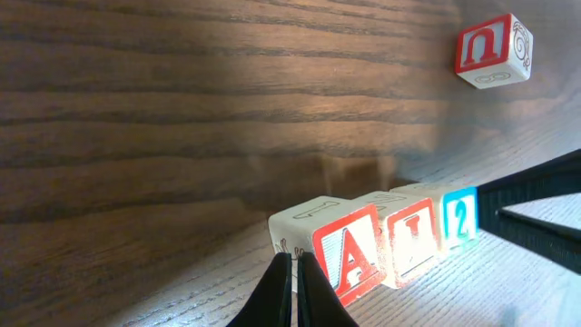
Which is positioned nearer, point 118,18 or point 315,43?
point 118,18

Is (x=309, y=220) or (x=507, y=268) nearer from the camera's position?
(x=309, y=220)

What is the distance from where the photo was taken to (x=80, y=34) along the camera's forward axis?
0.085 metres

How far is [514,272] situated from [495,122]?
0.403ft

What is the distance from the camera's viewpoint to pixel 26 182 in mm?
79

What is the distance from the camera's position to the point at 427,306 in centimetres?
17.3

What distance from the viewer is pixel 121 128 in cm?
9.0

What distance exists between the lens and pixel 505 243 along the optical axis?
226 mm

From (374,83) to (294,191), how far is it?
0.071 m

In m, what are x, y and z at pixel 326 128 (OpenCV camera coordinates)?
(0.015, -0.016, 0.133)

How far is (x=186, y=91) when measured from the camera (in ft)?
0.330

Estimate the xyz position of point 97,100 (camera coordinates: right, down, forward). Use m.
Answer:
(-0.058, -0.019, 0.087)

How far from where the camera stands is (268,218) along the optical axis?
117 millimetres

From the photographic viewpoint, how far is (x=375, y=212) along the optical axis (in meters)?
0.103

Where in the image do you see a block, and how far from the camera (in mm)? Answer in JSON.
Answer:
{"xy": [340, 250], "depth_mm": 95}

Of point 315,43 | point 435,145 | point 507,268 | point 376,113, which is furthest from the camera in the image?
point 507,268

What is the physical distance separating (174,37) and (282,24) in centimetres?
4.5

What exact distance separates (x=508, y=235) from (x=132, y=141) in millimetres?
164
